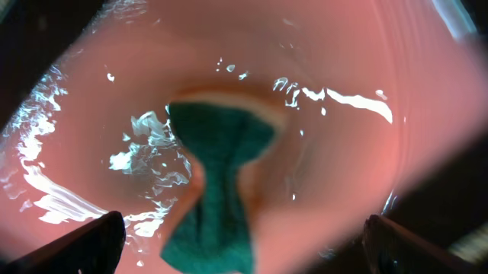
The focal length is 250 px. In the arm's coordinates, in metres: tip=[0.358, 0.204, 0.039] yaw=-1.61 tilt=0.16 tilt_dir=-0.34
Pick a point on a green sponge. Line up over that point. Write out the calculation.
Green sponge: at (223, 133)
Going straight down, the gripper lands at: (239, 180)
Error right in the image ≈ -0.008 m
Error up in the image ≈ 0.026 m
Image right, in the arm's axes = (cos(yaw), sin(yaw)) = (cos(-1.61), sin(-1.61)) = (-0.039, -0.999)
Image up, in the arm's axes = (-sin(yaw), cos(yaw)) = (0.999, -0.039)
Move = error right · image right + error up · image up = -0.008 · (-0.039, -0.999) + 0.026 · (0.999, -0.039) = (0.026, 0.007) m
Goal = tip + move = (0.358, 0.204) + (0.026, 0.007) = (0.384, 0.211) m
Distance to move = √(0.026² + 0.007²) = 0.027 m
Lined up before moving (within 0.02 m)? 0.027 ≥ 0.02, so no
